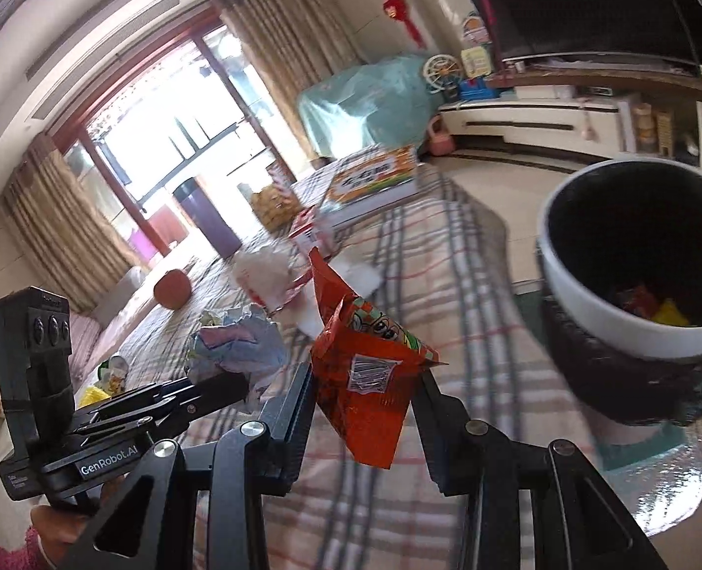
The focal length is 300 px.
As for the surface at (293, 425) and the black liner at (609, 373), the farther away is the black liner at (609, 373).
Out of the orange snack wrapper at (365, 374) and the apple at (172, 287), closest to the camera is the orange snack wrapper.
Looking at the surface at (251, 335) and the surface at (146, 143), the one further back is the surface at (146, 143).
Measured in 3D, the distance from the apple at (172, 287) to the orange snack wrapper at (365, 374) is 23.4 inches.
